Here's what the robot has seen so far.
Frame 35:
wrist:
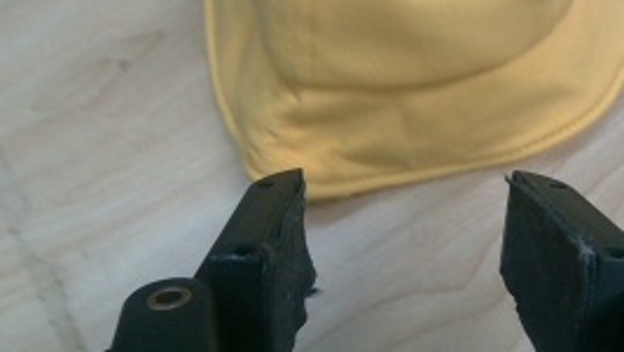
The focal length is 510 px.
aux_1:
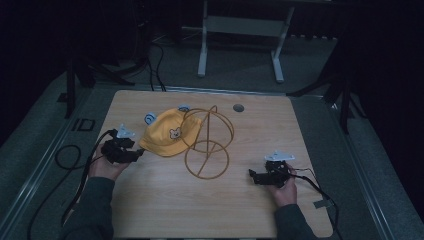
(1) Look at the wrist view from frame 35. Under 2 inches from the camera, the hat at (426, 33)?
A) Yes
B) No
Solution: B
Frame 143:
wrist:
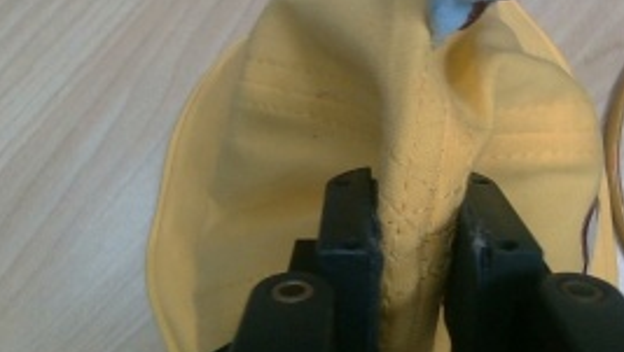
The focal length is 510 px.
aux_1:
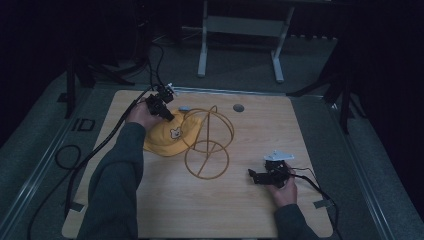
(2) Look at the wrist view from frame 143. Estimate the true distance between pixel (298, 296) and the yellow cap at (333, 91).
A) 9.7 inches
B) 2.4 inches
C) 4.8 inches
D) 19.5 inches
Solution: B
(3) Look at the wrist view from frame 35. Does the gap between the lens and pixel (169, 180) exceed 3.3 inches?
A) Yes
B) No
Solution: A
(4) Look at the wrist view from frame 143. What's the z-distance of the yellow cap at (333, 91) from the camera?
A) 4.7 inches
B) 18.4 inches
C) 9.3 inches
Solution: A
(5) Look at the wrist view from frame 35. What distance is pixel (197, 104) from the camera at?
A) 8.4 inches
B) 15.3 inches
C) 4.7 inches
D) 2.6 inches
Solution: A
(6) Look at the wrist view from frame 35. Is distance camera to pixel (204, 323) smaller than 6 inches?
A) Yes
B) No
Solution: A
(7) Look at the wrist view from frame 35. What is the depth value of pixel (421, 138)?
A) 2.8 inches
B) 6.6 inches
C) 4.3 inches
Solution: B
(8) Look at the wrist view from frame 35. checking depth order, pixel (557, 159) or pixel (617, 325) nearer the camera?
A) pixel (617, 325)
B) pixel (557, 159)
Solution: A
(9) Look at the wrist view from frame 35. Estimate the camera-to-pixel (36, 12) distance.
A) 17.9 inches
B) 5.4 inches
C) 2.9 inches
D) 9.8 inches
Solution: D
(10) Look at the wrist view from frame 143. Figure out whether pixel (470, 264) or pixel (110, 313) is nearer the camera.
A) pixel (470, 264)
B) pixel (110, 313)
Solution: A
